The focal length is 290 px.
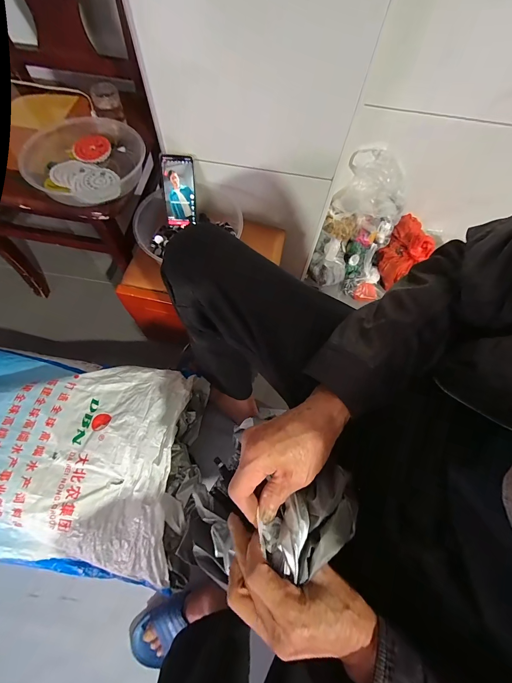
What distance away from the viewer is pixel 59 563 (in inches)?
22.20

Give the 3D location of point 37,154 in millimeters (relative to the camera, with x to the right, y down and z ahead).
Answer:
(-427, -366, 562)

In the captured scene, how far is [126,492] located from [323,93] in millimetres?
1057

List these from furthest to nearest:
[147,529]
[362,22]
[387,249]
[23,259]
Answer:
1. [387,249]
2. [23,259]
3. [362,22]
4. [147,529]

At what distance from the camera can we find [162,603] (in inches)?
24.81

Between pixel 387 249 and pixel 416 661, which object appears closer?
pixel 416 661

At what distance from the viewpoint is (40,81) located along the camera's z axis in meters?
0.685

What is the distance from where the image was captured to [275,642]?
9.55 inches

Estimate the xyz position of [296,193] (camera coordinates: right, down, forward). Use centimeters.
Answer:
(9.8, -36.1, 69.9)

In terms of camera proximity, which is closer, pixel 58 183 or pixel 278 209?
pixel 58 183

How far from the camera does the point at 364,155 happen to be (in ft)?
2.814

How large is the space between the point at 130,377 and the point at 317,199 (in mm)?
618

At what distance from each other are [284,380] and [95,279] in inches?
36.55

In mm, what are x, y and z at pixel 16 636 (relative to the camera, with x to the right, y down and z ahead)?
(-514, 632, 615)

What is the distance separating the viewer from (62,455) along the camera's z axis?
1.785ft

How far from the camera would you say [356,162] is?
877mm

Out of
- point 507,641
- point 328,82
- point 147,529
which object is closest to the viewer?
point 507,641

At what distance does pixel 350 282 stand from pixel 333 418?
0.794 meters

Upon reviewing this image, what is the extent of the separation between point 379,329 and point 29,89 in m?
0.977

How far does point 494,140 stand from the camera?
0.800 meters

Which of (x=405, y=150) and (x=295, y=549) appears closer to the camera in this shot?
(x=295, y=549)

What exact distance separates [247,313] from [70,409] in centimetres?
45.5

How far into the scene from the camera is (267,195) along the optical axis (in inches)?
28.00
